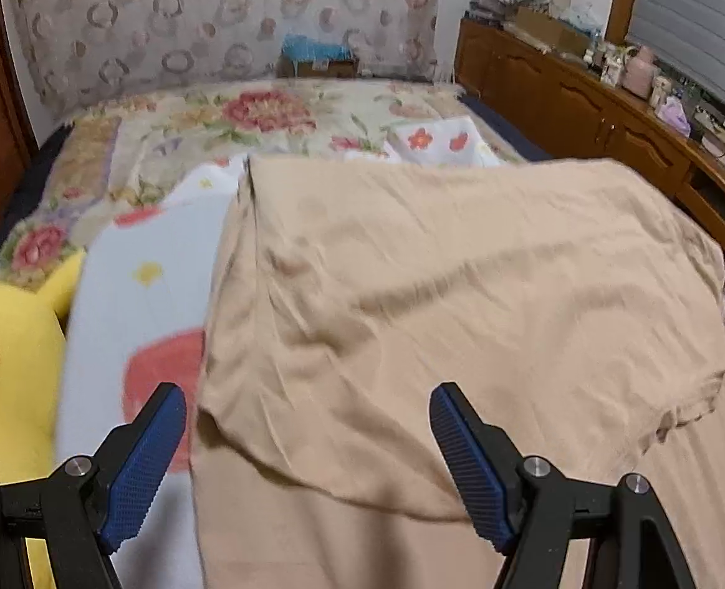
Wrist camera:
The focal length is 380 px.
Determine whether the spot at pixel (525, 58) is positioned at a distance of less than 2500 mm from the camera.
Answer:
Yes.
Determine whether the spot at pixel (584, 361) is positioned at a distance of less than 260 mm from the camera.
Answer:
Yes.
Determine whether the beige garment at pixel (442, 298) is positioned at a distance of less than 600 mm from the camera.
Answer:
Yes.
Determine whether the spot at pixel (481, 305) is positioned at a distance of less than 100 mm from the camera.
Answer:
No.
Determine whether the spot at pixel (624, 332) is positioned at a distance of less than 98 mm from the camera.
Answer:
No.
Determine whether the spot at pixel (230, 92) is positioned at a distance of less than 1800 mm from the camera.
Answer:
Yes.
